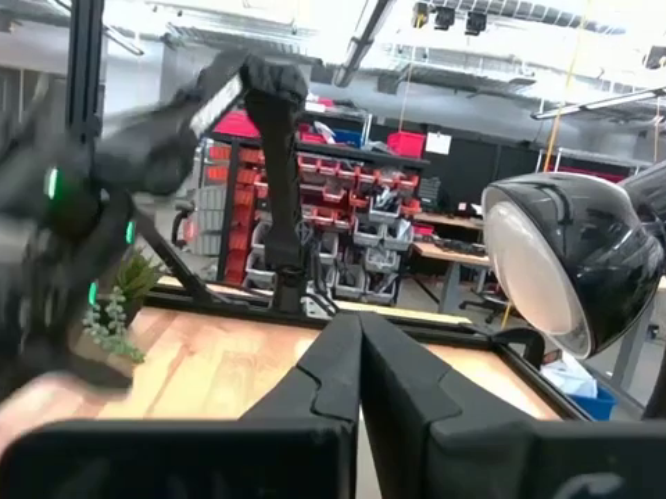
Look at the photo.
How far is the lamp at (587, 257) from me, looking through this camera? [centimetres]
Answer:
Maybe 26.4 centimetres.
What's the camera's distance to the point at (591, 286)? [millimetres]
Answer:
About 259 millimetres from the camera.
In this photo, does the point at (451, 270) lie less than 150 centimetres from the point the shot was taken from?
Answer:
No
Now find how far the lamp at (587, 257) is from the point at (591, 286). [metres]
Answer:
My estimate is 0.017 metres.
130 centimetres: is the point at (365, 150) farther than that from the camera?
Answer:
Yes
